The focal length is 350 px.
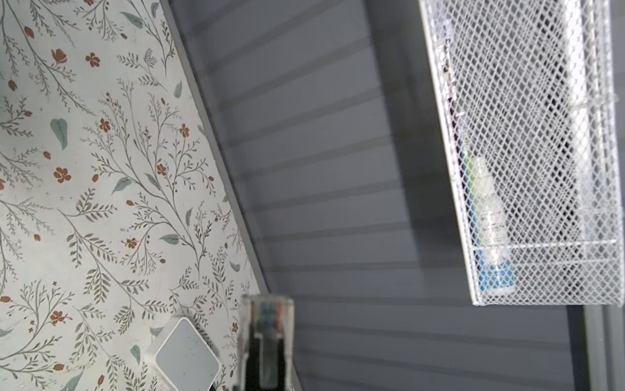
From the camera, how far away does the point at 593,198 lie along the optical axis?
1.050ft

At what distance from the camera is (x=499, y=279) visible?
1.139ft

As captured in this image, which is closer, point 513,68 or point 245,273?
point 513,68

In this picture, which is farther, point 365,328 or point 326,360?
point 326,360

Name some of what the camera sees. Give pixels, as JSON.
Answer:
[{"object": "clear plug", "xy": [267, 312]}]

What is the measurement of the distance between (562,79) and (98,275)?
0.471 meters

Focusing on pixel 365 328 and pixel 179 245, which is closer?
pixel 179 245

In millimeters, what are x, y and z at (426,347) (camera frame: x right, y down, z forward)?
(169, 219, 556)

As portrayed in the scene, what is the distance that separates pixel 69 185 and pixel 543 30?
1.494 feet

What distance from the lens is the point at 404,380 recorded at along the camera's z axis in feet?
1.952

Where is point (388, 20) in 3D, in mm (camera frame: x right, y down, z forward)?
(82, -186, 440)

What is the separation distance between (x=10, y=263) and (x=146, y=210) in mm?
163

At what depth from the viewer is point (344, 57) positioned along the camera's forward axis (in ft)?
1.553

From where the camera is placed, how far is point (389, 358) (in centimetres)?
59.3

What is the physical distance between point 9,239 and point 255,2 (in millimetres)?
405

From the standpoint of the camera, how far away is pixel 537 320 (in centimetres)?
47.5

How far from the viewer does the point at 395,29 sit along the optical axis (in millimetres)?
440

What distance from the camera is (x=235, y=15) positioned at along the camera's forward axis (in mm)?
517
